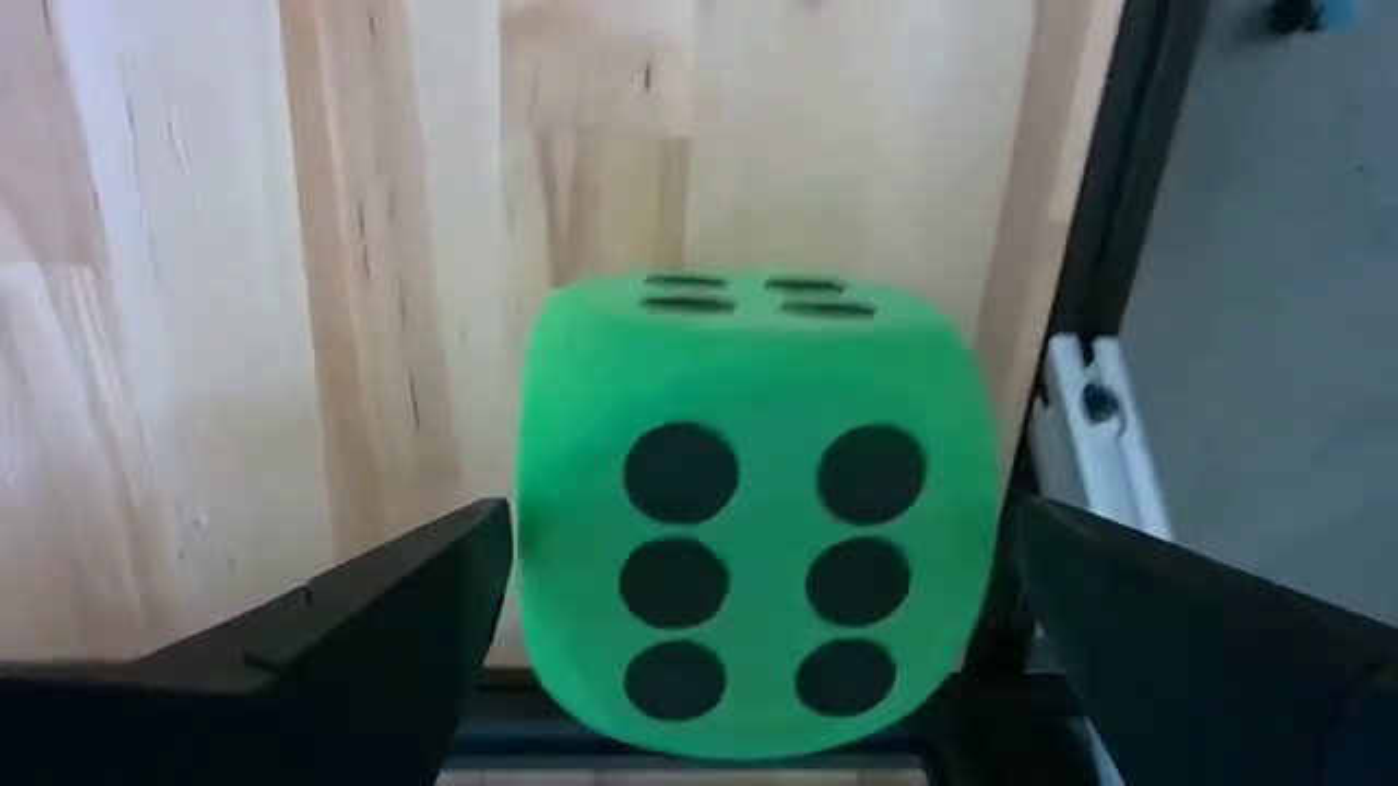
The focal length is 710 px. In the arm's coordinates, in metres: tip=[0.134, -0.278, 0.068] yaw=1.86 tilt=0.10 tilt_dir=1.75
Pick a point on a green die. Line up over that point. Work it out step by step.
Green die: pixel (754, 555)
Where the gripper would land: (770, 523)
Gap right in the image ≈ -0.002 m
Gap up in the image ≈ -0.005 m
Image right, in the arm's axes = (cos(yaw), sin(yaw)) = (cos(1.86), sin(1.86)) = (-0.285, 0.958)
Image up, in the arm's axes = (-sin(yaw), cos(yaw)) = (-0.958, -0.285)
Move = gap right × image right + gap up × image up = -0.002 × (-0.285, 0.958) + (-0.005) × (-0.958, -0.285) = (0.005, 0.000) m
Target = tip + move = (0.134, -0.278) + (0.005, 0.000) = (0.139, -0.278) m
Length of the move = √(0.005² + 0.000²) = 0.005 m
Lined up to begin with (within 0.02 m)? 0.005 < 0.02, so yes
